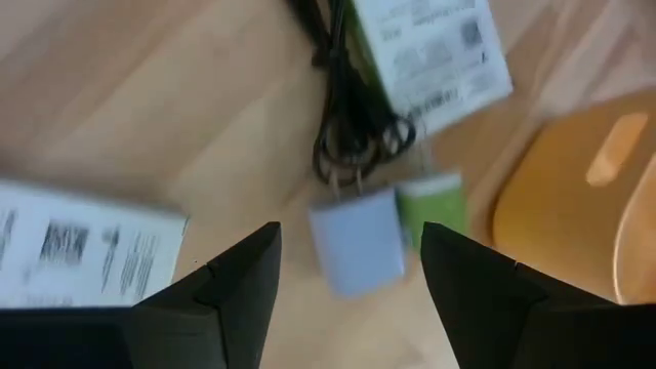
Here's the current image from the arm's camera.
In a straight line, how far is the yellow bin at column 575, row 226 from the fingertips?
11.8 cm

